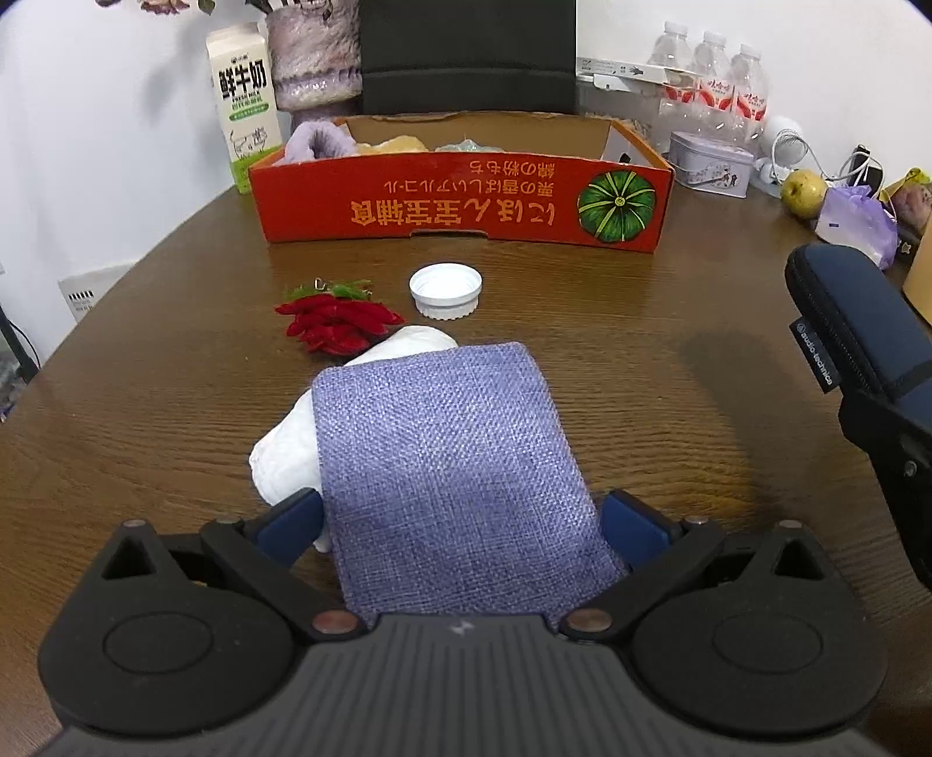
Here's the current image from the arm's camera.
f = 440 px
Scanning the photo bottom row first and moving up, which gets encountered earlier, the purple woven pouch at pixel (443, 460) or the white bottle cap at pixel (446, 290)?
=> the purple woven pouch
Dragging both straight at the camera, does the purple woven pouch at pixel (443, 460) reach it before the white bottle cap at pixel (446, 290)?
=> yes
